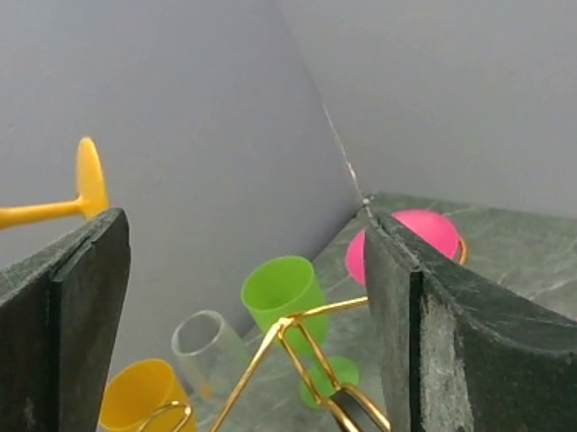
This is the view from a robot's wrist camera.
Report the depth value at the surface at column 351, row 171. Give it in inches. 40.6 inches.
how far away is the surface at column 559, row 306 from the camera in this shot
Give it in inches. 27.6 inches.
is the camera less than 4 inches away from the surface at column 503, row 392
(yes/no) Yes.
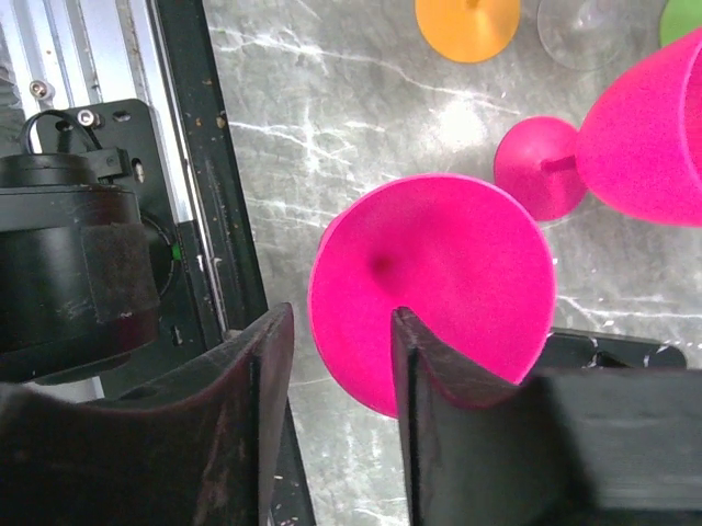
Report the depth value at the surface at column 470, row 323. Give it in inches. 7.0 inches.
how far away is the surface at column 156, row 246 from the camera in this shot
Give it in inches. 10.3 inches.
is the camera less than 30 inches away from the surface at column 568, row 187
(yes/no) Yes.
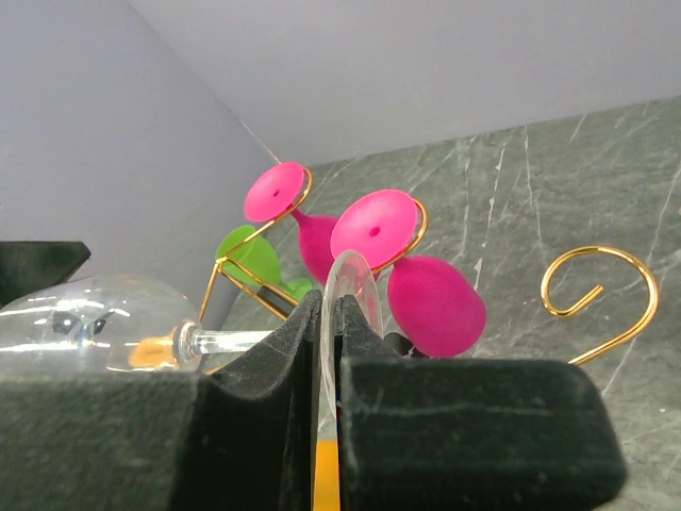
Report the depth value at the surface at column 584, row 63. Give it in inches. 23.6 inches.
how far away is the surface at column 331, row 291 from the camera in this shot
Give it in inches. 5.6 inches.
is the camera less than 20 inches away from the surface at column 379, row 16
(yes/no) No.
